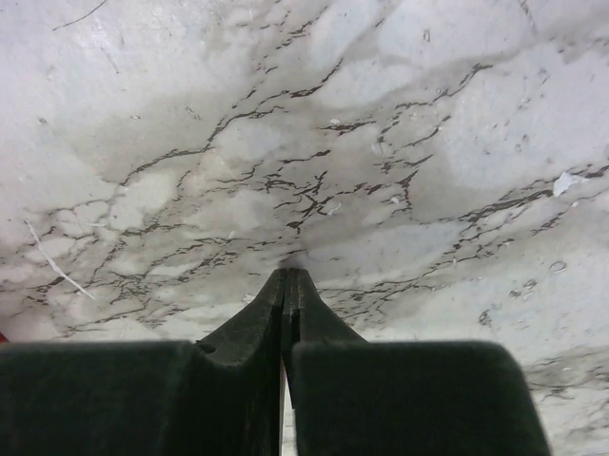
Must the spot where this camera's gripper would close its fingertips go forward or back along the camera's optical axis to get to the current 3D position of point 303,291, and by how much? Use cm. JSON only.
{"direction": "back", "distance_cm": 3.5}

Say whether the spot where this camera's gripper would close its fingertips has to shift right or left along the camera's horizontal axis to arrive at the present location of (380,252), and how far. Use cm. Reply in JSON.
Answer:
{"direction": "right", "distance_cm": 3.5}

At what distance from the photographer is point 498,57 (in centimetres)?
10.4

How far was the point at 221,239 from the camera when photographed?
0.143 m

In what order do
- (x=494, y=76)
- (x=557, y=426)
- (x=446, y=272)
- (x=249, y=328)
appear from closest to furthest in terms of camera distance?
(x=249, y=328) → (x=494, y=76) → (x=446, y=272) → (x=557, y=426)

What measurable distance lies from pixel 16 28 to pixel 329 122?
0.092 metres

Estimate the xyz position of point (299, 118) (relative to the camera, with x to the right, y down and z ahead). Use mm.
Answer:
(-2, -34, 116)

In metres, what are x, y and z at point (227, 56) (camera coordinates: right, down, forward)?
(-0.022, -0.049, 0.106)

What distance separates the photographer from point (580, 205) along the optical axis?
12.8 cm

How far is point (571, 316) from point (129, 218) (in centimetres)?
18.5

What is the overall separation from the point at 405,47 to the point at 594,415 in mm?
219

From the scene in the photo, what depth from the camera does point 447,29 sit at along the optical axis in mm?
100

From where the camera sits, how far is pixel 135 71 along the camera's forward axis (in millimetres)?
109

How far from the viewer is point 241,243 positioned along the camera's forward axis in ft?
0.470

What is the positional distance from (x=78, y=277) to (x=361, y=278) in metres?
0.119

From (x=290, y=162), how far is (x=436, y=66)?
0.170 ft

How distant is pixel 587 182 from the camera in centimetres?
12.4

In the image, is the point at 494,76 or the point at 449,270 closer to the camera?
the point at 494,76

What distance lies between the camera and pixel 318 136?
119mm

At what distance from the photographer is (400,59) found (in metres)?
0.105

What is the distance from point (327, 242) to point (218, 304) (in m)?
0.058

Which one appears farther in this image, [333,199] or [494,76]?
[333,199]

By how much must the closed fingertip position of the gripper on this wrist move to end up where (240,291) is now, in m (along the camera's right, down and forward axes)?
(-0.021, 0.008, 0.008)

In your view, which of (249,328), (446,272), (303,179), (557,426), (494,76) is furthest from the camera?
(557,426)

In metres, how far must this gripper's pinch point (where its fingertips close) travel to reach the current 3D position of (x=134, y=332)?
0.084

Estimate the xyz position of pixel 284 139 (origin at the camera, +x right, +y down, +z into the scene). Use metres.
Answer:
(-0.007, -0.029, 0.120)

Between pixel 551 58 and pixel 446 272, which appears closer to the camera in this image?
pixel 551 58
